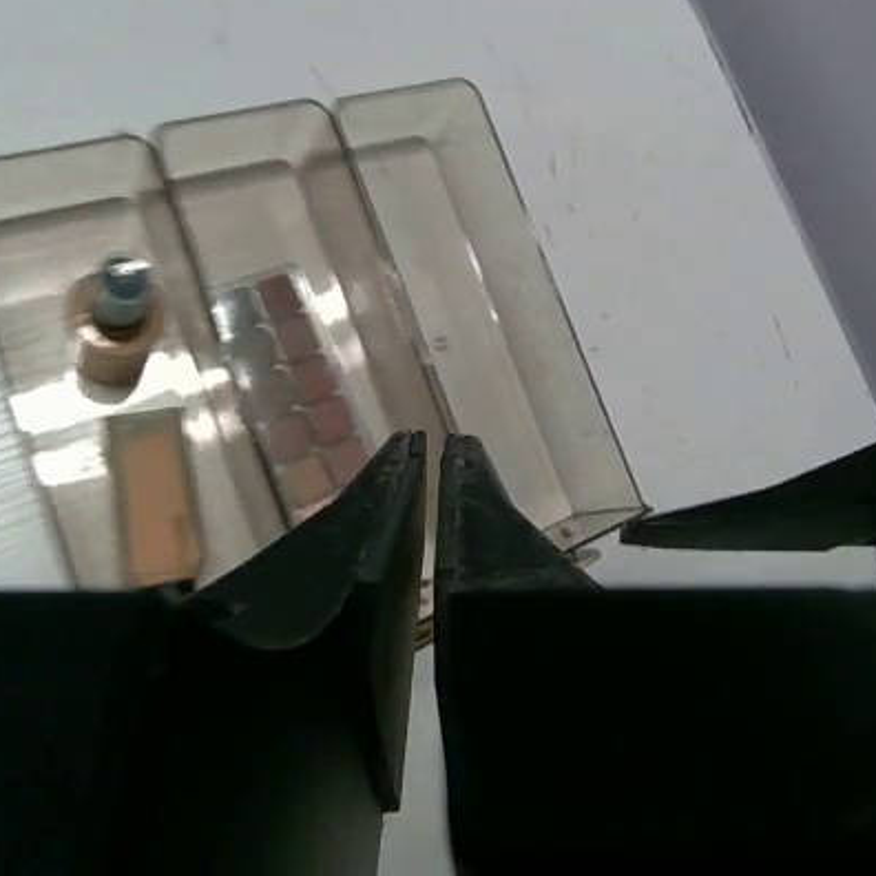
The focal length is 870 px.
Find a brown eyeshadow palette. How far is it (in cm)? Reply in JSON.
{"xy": [301, 416], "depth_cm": 40.9}
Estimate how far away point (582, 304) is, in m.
0.494
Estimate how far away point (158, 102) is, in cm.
41.6
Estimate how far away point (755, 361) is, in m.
0.539
